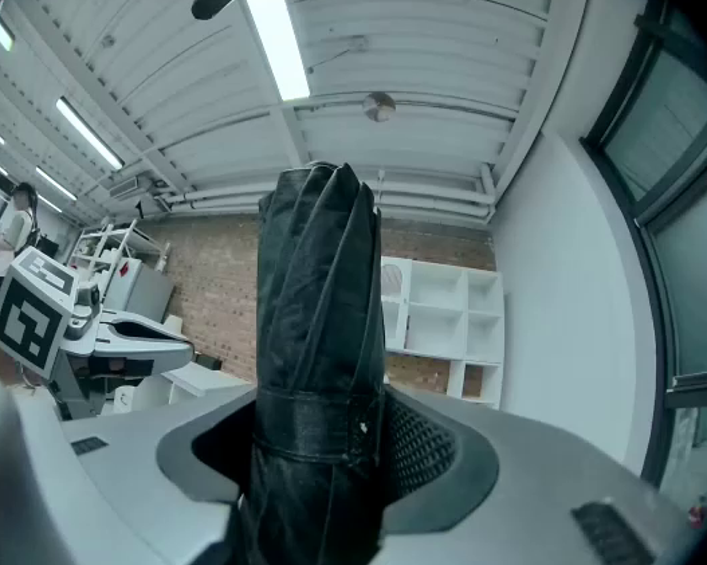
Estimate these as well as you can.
- what depth is the umbrella at
[metres]
- 0.08 m
